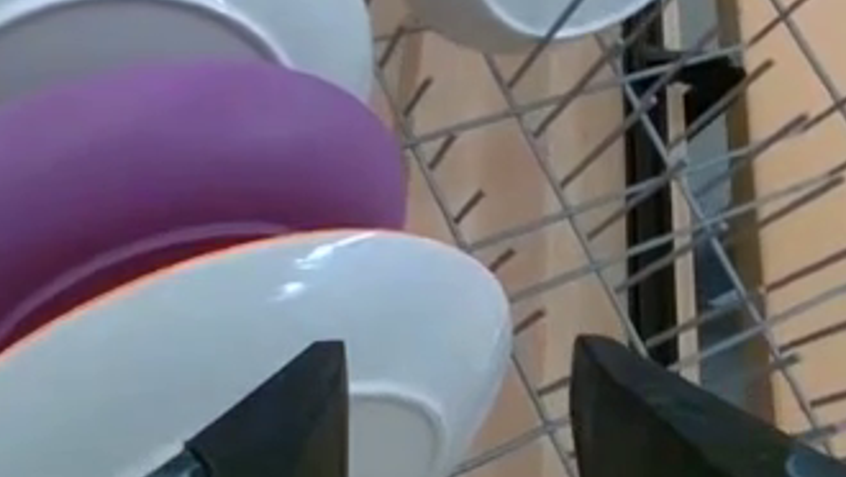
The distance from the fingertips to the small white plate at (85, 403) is 0.106 metres.
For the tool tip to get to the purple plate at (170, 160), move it 0.064 metres left, 0.002 metres up and 0.111 metres forward.
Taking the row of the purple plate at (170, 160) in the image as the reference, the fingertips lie below it.
